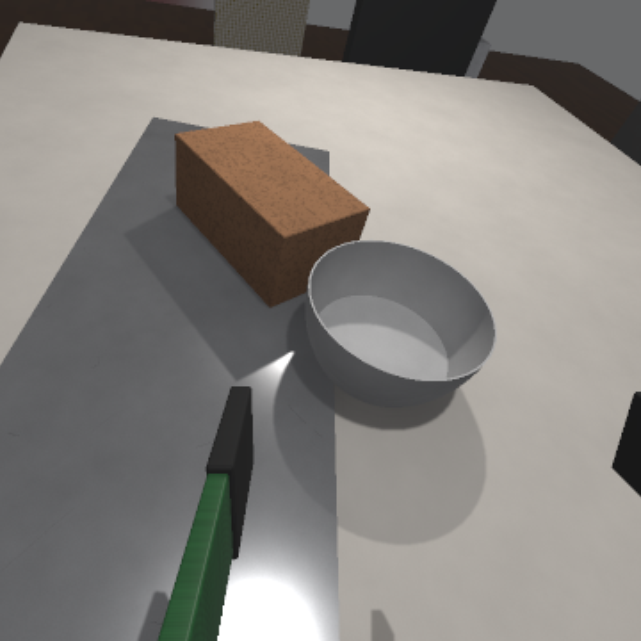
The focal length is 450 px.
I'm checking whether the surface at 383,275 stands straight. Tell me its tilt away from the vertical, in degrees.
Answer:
16
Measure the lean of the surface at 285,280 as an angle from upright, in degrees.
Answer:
0
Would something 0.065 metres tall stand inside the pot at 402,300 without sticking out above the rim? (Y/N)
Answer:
N
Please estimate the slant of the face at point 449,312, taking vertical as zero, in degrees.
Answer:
16
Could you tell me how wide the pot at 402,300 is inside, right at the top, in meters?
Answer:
0.124
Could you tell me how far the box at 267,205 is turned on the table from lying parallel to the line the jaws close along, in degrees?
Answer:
51
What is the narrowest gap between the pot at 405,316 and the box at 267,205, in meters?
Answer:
0.011
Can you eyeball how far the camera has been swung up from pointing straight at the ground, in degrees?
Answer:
44
